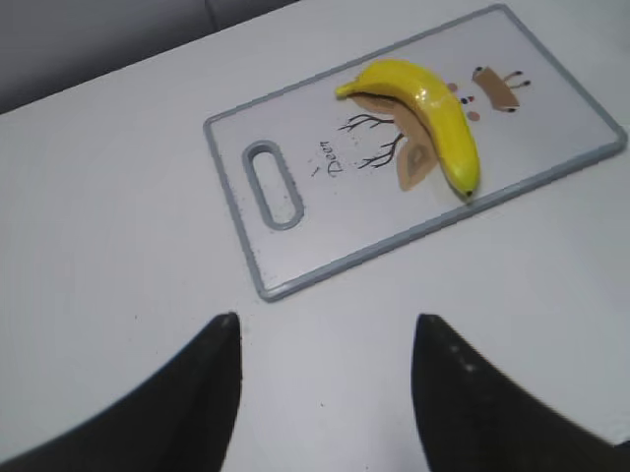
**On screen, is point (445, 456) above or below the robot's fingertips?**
below

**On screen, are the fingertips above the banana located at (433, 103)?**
no

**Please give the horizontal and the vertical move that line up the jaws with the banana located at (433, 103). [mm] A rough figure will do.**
104 millimeters to the right, 18 millimeters up

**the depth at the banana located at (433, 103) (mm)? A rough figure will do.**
453 millimeters

